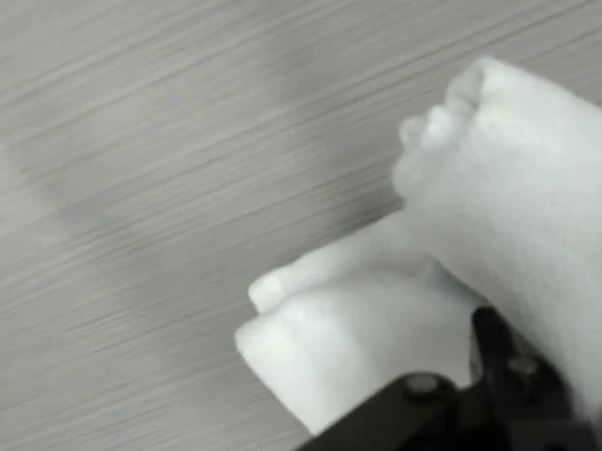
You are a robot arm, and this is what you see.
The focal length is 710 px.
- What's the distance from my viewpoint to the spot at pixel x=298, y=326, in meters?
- About 0.197 m.
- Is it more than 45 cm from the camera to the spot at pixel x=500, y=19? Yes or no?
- No
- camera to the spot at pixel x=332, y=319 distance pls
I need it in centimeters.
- 19.4 cm from the camera.
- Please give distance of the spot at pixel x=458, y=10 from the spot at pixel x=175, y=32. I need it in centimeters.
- It's about 8.5 cm.
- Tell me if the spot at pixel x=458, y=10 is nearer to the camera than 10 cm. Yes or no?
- No
